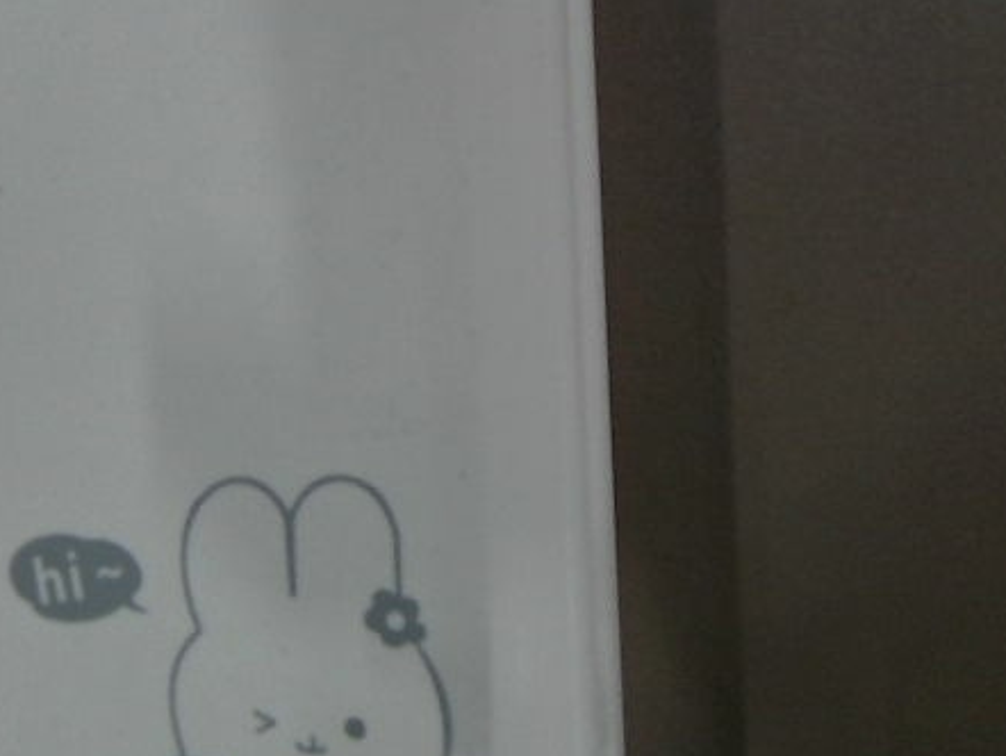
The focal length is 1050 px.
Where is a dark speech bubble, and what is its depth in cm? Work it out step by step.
Location: (71, 577)
Opposite edges: (76, 538), (76, 620)
Span in the image = 620 - 538 = 82 px
Physical span ≈ 1.5 cm
Distance from the camera = focal length × physical span / span in the image = 1050 × 1.5 / 82 = 19.2 cm
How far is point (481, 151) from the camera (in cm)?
17.0
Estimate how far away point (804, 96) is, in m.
0.160
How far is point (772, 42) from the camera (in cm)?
16.1
